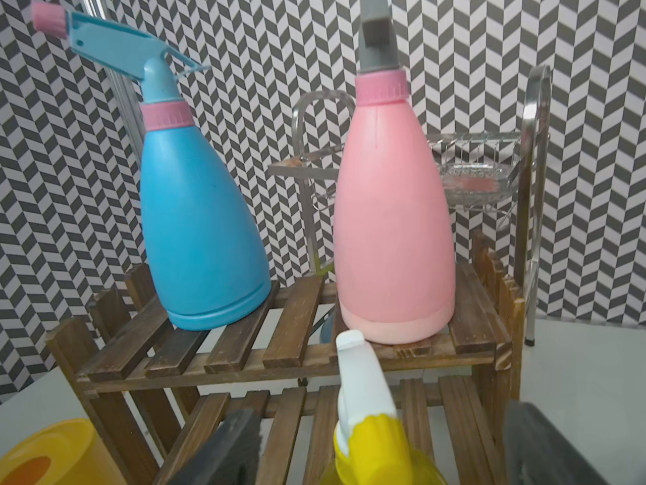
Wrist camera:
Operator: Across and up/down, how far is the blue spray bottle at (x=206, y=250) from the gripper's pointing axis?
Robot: 10.6 cm left, 3.3 cm down.
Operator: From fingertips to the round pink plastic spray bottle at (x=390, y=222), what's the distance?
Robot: 10.9 cm.
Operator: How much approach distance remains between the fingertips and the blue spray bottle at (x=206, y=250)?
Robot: 13.9 cm.
